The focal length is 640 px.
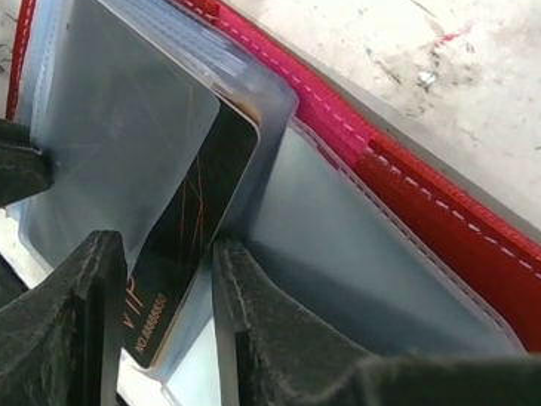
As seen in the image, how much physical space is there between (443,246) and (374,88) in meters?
0.03

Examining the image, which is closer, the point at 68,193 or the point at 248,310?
the point at 248,310

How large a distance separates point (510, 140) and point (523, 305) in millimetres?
28

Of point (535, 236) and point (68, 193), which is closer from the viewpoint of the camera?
point (535, 236)

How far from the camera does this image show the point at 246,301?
99mm

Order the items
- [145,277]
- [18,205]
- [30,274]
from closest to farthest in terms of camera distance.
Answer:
1. [145,277]
2. [18,205]
3. [30,274]

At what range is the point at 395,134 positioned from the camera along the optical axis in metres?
0.12

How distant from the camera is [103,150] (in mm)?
148

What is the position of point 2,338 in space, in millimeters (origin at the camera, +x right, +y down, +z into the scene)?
(-35, 18, 81)

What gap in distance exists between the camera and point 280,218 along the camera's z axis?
132 millimetres

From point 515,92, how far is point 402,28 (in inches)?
0.83

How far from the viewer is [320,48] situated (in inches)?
4.82

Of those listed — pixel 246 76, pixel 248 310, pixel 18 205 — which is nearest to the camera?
pixel 248 310

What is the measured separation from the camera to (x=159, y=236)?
0.15 meters

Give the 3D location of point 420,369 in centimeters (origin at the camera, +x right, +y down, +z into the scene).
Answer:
(0.8, 0.9, 3.5)

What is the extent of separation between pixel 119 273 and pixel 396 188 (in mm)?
60

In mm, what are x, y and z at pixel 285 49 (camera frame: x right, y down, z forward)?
(3, -30, 127)

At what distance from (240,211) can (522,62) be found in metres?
0.06

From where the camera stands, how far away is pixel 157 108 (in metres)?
0.13

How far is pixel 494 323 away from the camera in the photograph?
0.378ft

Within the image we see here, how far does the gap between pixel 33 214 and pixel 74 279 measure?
0.08 m

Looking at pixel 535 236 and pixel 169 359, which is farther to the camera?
pixel 169 359

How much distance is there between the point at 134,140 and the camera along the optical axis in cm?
14.1
